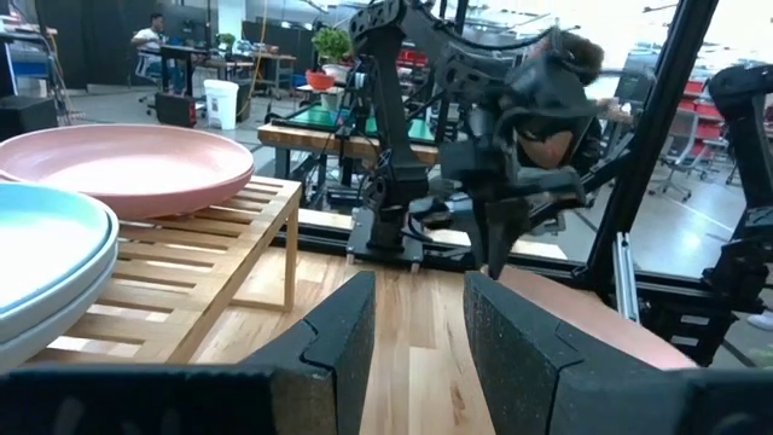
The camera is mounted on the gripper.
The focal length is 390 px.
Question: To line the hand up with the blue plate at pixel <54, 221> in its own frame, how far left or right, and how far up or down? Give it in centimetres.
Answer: left: 20.9 centimetres, down: 2.4 centimetres

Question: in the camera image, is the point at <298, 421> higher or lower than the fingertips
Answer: lower

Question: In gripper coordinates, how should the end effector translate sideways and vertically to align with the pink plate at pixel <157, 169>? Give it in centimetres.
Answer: left: 22.9 centimetres, down: 2.5 centimetres

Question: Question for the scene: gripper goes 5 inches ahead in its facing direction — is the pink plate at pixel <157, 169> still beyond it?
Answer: yes

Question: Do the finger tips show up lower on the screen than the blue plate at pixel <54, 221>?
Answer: yes

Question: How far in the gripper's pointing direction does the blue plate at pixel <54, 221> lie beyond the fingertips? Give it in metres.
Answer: 0.118 metres

